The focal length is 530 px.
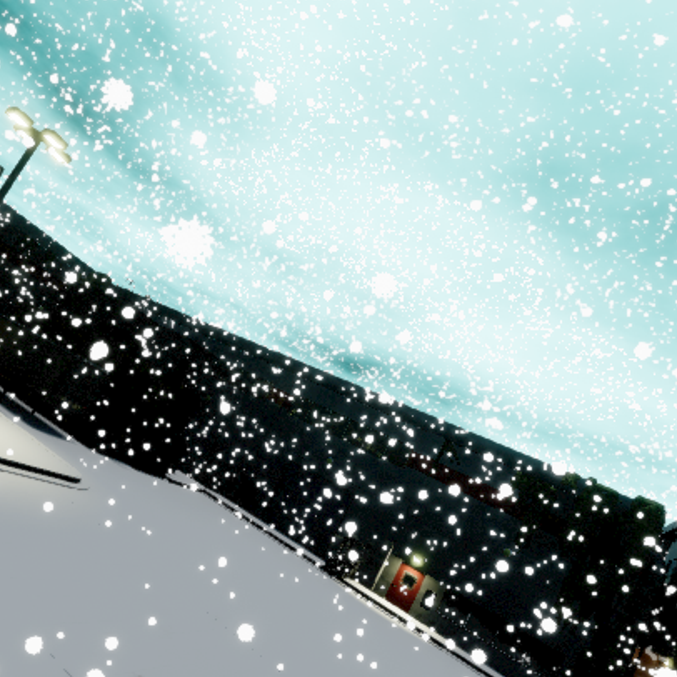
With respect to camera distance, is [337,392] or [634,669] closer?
[337,392]

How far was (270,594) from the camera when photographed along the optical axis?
18.3 meters

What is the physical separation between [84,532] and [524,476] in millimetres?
24676

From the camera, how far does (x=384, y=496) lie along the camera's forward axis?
20.6 feet

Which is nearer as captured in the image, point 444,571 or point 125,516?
point 125,516

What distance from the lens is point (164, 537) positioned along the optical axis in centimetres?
1757

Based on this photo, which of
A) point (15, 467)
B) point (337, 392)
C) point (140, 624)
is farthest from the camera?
point (337, 392)

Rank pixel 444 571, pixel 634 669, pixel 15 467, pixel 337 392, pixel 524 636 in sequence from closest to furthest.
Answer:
pixel 15 467, pixel 524 636, pixel 444 571, pixel 337 392, pixel 634 669

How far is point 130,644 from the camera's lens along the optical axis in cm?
906

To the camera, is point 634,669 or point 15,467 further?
point 634,669

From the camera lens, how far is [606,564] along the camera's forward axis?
28427 mm

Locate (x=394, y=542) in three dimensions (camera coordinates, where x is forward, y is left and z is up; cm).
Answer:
(3137, -310, -1208)

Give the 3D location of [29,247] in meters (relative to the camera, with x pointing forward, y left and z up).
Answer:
(39.94, 24.71, 7.16)

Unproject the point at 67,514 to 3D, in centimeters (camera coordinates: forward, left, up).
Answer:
(1412, 777, -508)

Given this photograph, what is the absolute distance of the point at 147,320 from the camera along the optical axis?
33179 mm

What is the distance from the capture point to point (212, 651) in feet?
35.6

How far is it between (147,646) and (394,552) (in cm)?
2393

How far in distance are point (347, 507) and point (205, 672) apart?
78.6ft

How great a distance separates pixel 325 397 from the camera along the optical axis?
36737 mm

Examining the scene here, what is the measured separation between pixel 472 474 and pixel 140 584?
23463 millimetres

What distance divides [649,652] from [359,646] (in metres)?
35.3

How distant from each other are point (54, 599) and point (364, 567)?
24762 mm

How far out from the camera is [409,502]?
1263 inches
